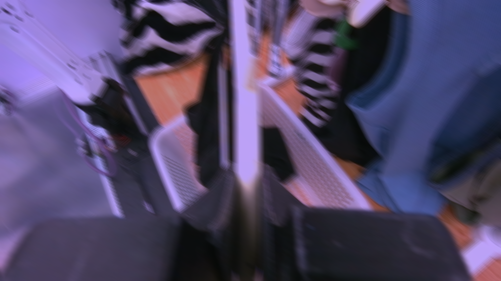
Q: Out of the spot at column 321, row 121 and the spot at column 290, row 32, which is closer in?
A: spot at column 290, row 32
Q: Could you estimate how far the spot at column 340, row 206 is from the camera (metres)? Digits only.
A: 0.439
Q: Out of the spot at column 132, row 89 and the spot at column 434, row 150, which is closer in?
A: spot at column 434, row 150
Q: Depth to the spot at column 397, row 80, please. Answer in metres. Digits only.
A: 0.261
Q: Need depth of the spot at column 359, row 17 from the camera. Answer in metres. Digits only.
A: 0.203
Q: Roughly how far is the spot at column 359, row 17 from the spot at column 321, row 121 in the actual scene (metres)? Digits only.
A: 0.366
